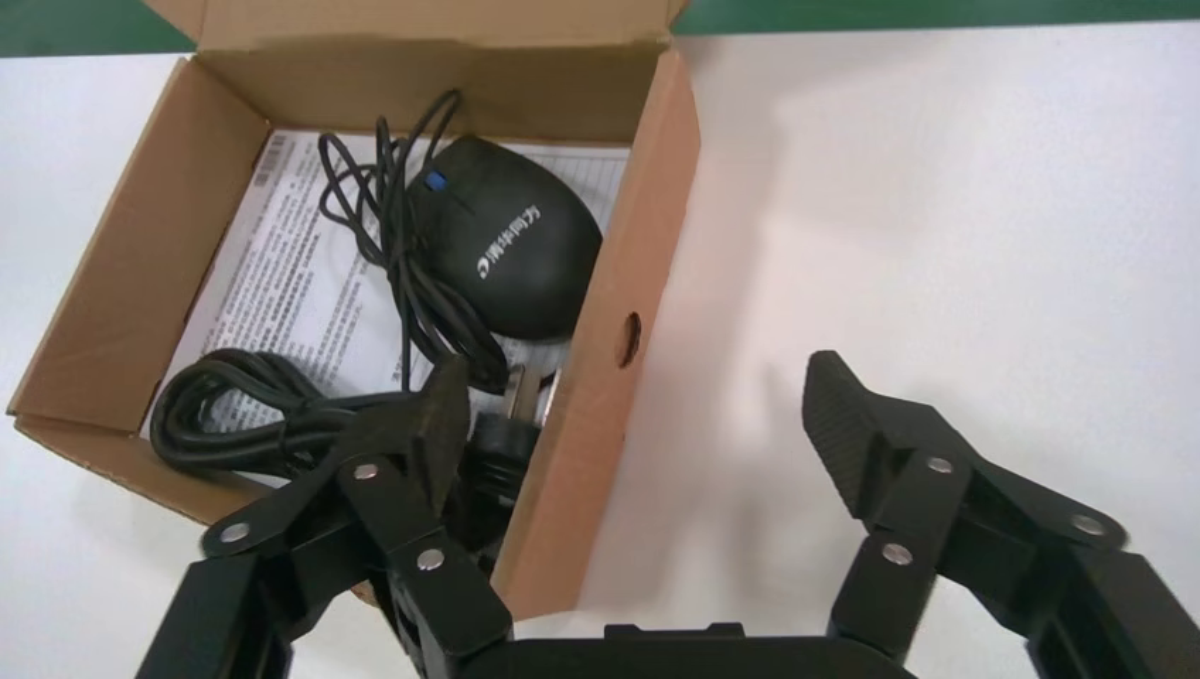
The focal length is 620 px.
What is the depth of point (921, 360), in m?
0.197
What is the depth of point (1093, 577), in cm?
8.2
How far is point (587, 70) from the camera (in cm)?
21.9
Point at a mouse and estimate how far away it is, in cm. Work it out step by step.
Pixel: (505, 232)
Endpoints: (456, 290), (563, 183)
Span in pixels = √((563 - 456)² + (290 - 183)²) = 151 px
Physical span ≈ 5.4 cm
Depth = focal length · physical span / span in pixels = 620 · 5.4 / 151 = 22.2 cm
